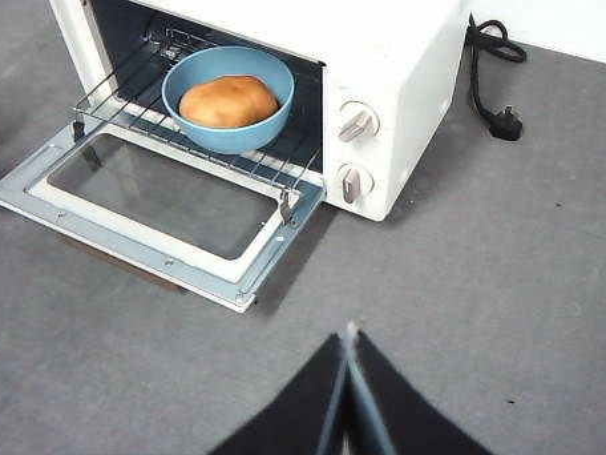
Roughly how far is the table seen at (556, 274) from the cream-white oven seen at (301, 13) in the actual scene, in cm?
about 35.0 centimeters
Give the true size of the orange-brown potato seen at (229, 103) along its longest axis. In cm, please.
about 8.8 centimeters
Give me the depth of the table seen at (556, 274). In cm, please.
about 60.4 centimeters
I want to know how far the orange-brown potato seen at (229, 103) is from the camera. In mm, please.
about 532 millimeters
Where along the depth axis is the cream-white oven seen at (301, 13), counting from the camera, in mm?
about 506 millimeters
